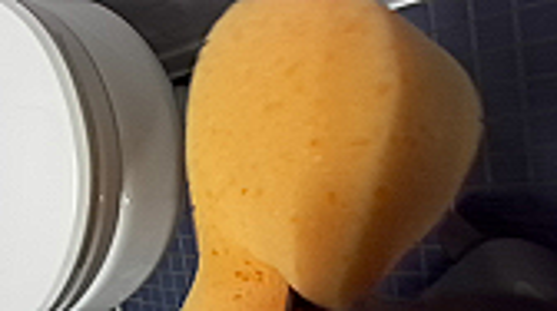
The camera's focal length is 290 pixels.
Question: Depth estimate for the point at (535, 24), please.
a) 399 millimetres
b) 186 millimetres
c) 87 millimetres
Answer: a

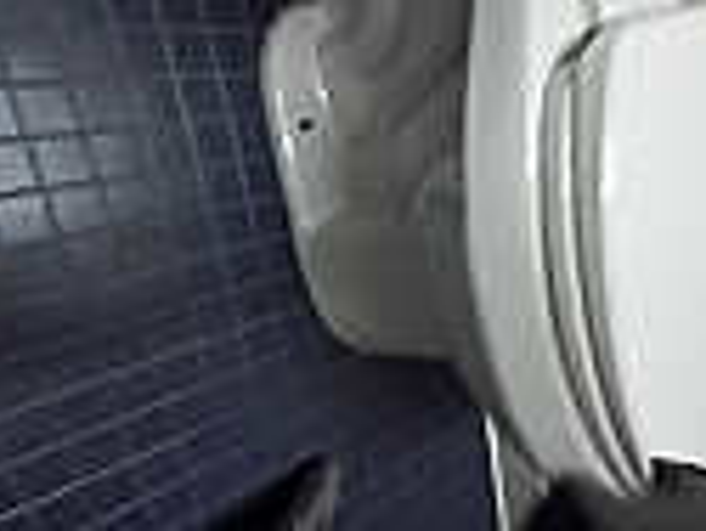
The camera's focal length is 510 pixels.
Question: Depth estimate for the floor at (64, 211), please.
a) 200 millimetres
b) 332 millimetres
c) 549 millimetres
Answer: c

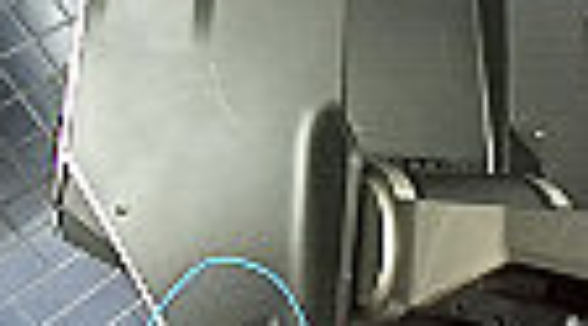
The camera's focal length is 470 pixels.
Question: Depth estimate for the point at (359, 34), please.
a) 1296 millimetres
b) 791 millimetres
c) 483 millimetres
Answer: c

